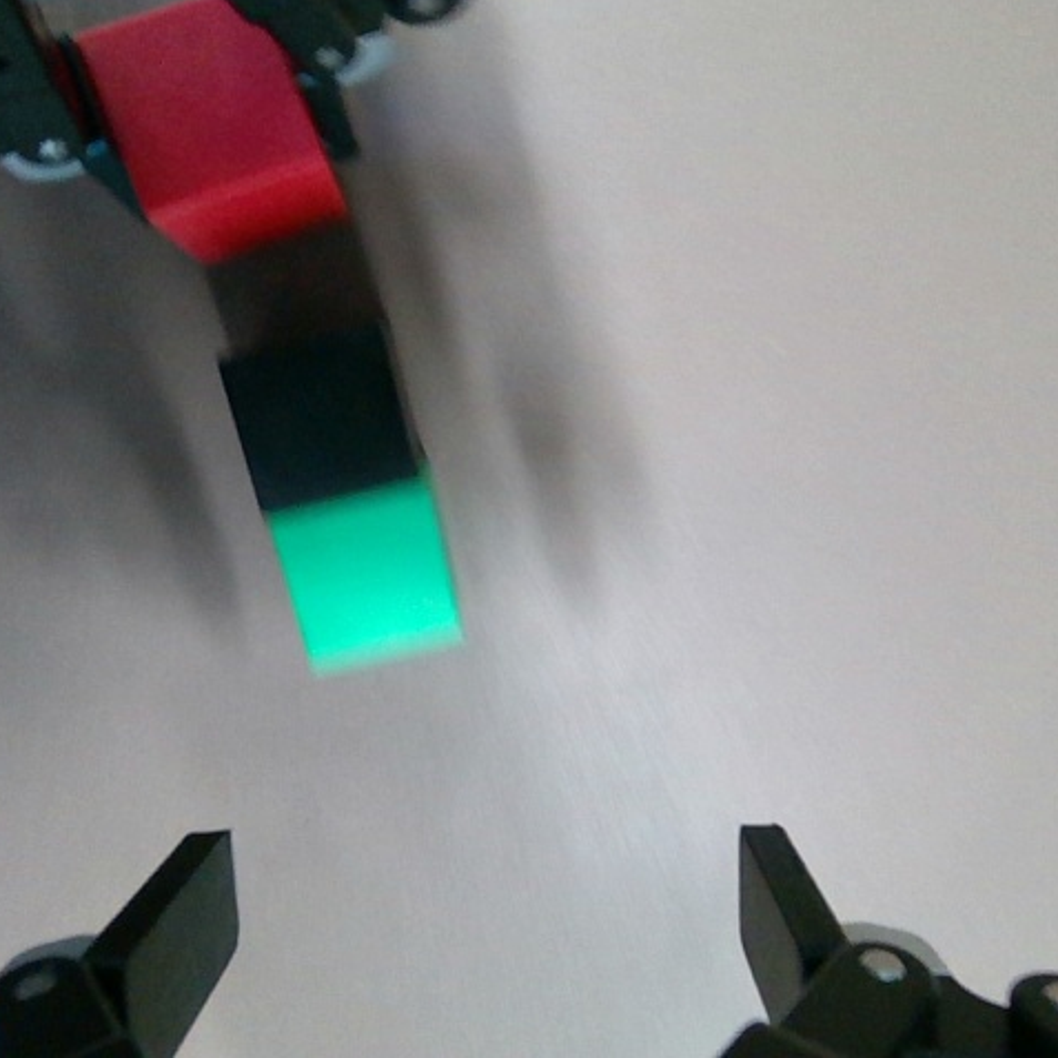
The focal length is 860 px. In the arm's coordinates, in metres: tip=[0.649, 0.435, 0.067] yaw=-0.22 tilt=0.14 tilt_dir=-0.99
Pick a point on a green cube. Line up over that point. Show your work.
Green cube: at (362, 575)
Going straight down, the gripper lands at: (475, 699)
Offset right in the picture ≈ -0.025 m
Offset up in the picture ≈ 0.044 m
Picture right, in the arm's axes = (cos(yaw), sin(yaw)) = (cos(-0.22), sin(-0.22)) = (0.976, -0.218)
Picture up, in the arm's axes = (-sin(yaw), cos(yaw)) = (0.218, 0.976)
Move = offset right × picture right + offset up × picture up = -0.025 × (0.976, -0.218) + 0.044 × (0.218, 0.976) = (-0.015, 0.048) m
Target = tip + move = (0.649, 0.435) + (-0.015, 0.048) = (0.634, 0.483) m
Length of the move = √((-0.015)² + 0.048²) = 0.050 m
Already lined up (within 0.02 m)? 0.050 ≥ 0.02, so no
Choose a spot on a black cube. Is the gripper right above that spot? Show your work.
Black cube: at (324, 415)
Going straight down, the gripper lands at: (475, 699)
Offset right in the picture ≈ -0.031 m
Offset up in the picture ≈ 0.079 m
Picture right, in the arm's axes = (cos(yaw), sin(yaw)) = (cos(-0.22), sin(-0.22)) = (0.976, -0.218)
Picture up, in the arm's axes = (-sin(yaw), cos(yaw)) = (0.218, 0.976)
Move = offset right × picture right + offset up × picture up = -0.031 × (0.976, -0.218) + 0.079 × (0.218, 0.976) = (-0.013, 0.084) m
Target = tip + move = (0.649, 0.435) + (-0.013, 0.084) = (0.636, 0.519) m
Length of the move = √((-0.013)² + 0.084²) = 0.085 m
Lined up (within 0.02 m)? 0.085 ≥ 0.02, so no
